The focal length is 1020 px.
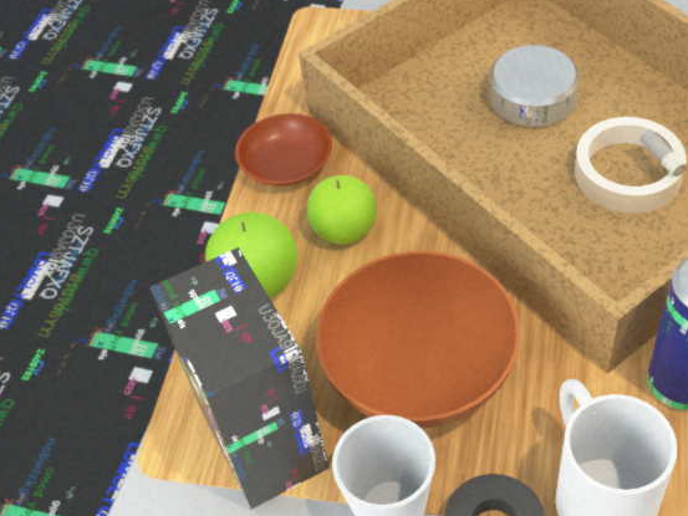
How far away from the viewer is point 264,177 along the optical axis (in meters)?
0.953

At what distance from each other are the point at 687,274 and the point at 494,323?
0.552 feet

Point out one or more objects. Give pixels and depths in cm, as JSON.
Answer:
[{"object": "cup", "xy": [385, 475], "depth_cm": 74.7}, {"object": "battery", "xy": [662, 153], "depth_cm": 87.9}]

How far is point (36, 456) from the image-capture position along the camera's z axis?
1.729 m

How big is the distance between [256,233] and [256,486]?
20.6cm

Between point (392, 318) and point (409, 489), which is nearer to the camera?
point (409, 489)

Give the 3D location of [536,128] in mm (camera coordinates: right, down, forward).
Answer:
(183, -123, 962)

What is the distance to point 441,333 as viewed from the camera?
0.827 metres

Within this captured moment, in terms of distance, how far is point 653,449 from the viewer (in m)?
0.694

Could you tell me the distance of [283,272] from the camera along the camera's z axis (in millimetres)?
835

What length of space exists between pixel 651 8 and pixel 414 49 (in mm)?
235

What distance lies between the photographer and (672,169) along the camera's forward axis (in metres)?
0.869

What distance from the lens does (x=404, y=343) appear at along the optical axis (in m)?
0.826

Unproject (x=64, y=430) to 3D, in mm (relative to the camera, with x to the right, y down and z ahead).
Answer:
(-469, 291, 1755)

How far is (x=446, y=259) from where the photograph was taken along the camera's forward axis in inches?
31.92

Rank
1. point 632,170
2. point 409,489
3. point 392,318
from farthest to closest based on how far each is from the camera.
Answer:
point 632,170 → point 392,318 → point 409,489

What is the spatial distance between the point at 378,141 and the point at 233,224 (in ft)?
0.526
